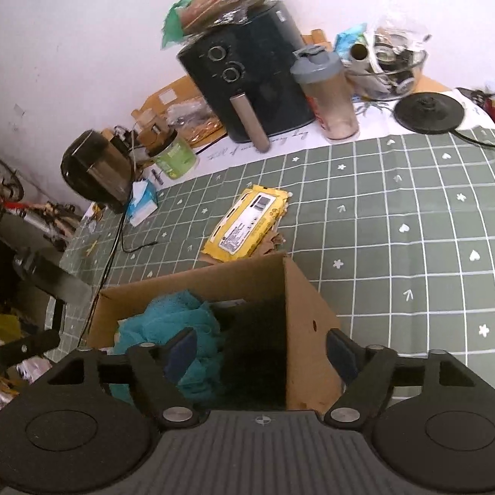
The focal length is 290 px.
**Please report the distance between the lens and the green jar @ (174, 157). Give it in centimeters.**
66.0 centimeters.

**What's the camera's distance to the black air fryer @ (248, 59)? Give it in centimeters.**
44.6 centimeters.

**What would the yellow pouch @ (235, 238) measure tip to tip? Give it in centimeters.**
15.1 centimeters.

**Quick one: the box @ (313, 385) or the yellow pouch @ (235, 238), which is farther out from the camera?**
The yellow pouch.

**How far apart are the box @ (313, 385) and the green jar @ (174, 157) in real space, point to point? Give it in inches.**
25.2 inches.

